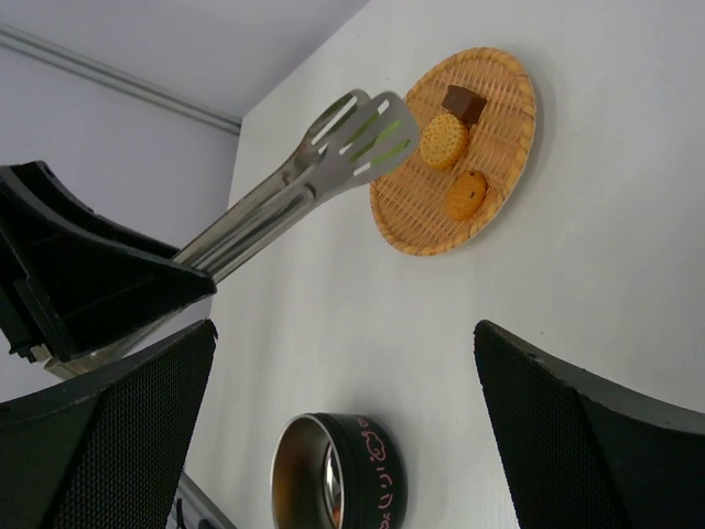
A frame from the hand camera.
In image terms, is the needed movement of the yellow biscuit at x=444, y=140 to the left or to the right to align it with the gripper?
left

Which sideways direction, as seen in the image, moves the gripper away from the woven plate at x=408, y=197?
left

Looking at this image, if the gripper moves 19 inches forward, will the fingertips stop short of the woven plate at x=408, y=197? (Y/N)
N.

